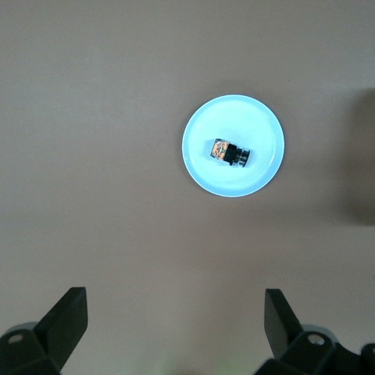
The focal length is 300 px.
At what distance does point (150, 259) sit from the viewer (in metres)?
0.628

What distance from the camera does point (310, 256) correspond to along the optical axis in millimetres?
599

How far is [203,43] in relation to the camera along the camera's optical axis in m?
0.541

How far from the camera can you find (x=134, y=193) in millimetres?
604

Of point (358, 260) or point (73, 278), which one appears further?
point (73, 278)

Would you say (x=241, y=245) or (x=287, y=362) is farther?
(x=241, y=245)

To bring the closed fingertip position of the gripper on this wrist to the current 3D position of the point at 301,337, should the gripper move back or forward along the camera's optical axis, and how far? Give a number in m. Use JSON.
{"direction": "back", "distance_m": 0.058}

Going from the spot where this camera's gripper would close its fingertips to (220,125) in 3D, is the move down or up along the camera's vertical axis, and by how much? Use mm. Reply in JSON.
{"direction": "up", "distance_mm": 179}

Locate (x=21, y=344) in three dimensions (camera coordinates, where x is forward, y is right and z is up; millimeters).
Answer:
(102, -56, -53)

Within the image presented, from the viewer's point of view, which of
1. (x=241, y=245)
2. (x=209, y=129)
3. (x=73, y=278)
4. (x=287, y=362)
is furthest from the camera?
(x=73, y=278)

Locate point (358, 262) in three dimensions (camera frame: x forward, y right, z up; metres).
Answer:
(0.594, 0.342, -0.150)

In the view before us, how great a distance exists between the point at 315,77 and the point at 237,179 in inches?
9.06

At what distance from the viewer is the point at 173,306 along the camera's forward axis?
0.644 m

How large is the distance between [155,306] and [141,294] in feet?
0.131

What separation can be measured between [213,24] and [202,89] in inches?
4.45

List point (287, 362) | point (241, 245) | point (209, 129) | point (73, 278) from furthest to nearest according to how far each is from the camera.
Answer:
point (73, 278) → point (241, 245) → point (209, 129) → point (287, 362)

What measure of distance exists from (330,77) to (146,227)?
44.6cm

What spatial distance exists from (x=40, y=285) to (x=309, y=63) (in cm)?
70.2

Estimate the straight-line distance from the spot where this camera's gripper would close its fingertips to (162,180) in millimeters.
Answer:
440

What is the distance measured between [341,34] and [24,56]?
577 millimetres

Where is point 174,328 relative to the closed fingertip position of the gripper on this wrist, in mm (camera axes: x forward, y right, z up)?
(491, -22, -243)

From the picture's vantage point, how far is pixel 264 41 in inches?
20.97

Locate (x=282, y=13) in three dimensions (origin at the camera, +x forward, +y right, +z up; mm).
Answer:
(522, 165, 302)

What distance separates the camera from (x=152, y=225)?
2.013 ft

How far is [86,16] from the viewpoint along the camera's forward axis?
54.9cm

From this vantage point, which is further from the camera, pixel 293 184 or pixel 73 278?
pixel 73 278

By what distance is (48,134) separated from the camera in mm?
595
